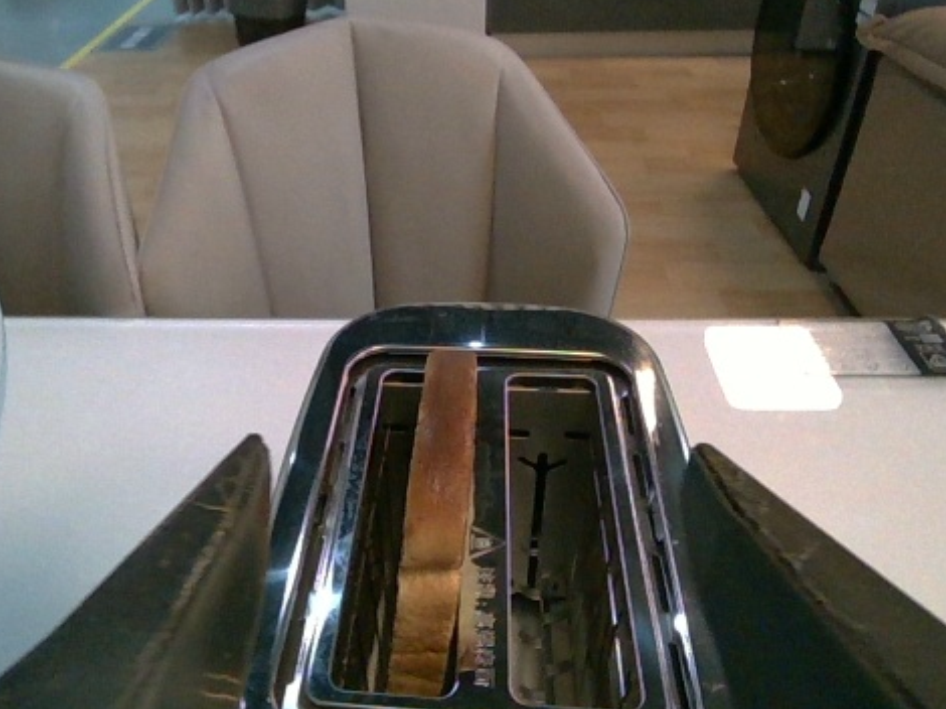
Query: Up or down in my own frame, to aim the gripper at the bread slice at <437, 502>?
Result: down
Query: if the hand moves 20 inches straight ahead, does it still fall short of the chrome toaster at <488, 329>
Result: no
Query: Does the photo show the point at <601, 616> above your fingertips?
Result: no
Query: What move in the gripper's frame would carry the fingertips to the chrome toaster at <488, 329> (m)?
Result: right 0.028, down 0.129, forward 0.228
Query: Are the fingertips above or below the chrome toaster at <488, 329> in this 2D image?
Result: below
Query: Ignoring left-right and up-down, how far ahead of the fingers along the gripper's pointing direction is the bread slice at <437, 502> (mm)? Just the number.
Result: 101
